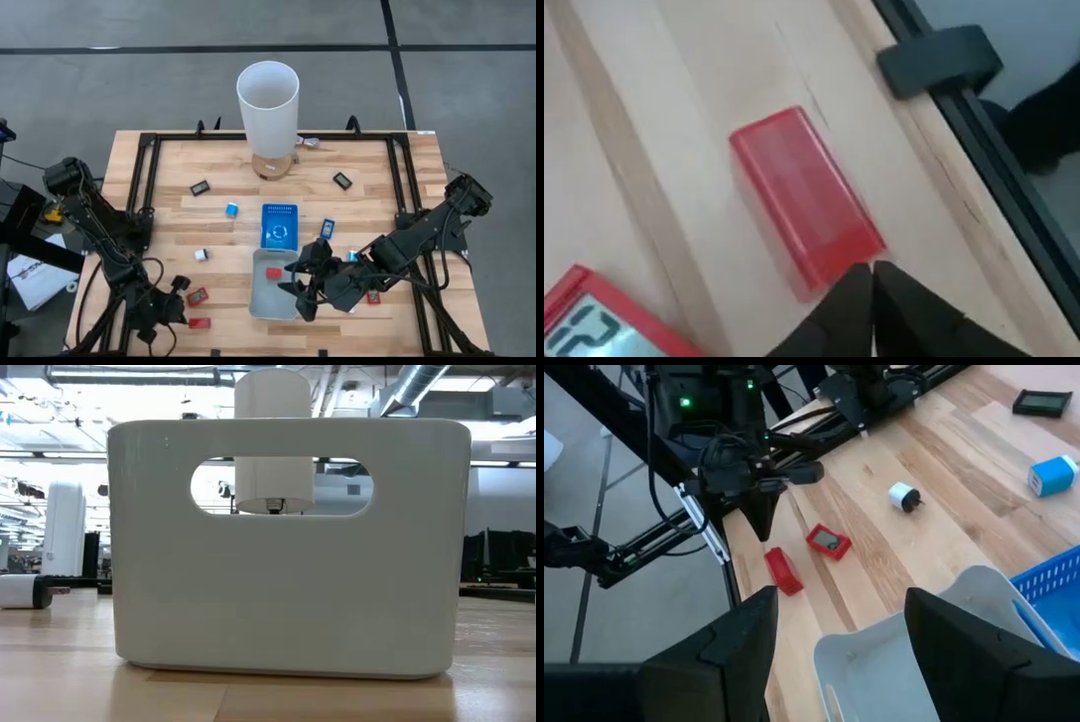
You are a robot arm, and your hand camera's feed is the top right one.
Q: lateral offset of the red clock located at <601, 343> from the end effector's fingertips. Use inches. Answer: 3.4in to the left
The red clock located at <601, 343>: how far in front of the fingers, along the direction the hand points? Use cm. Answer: Around 2.2cm
